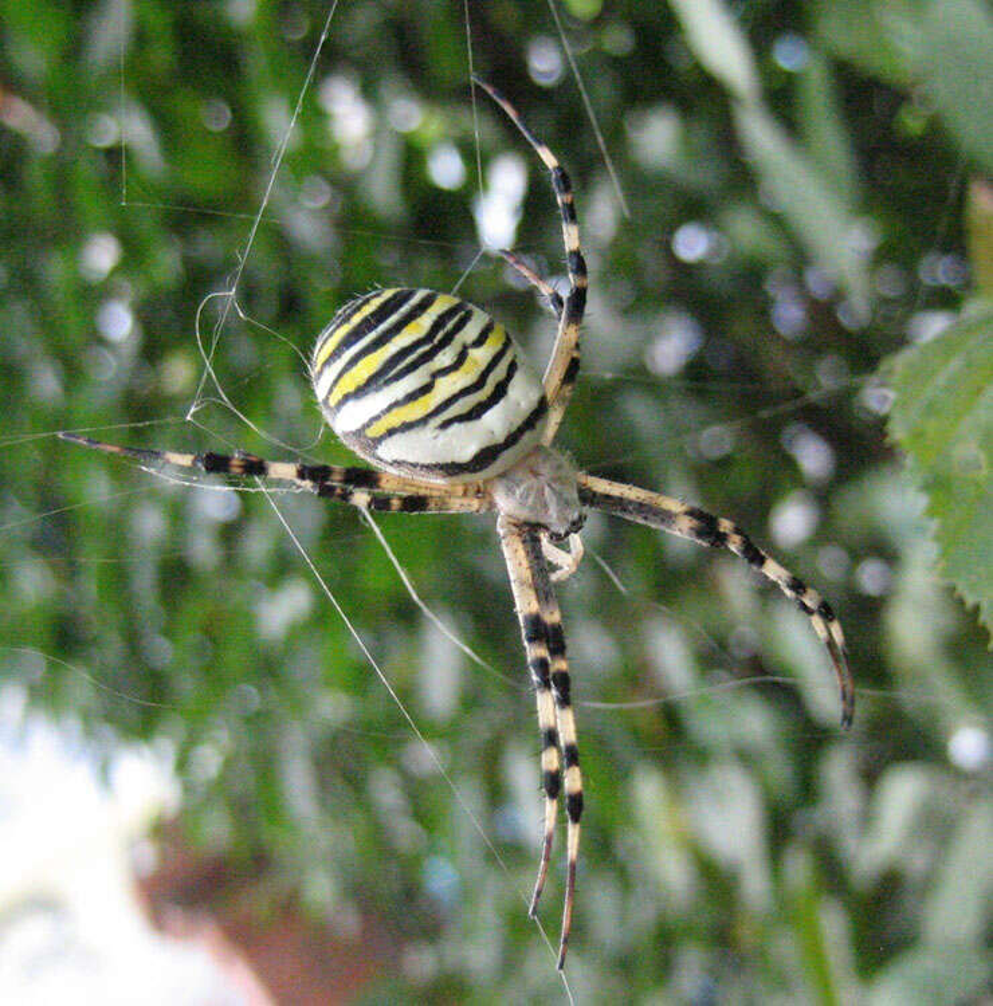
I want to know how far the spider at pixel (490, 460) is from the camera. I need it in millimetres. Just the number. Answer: 79
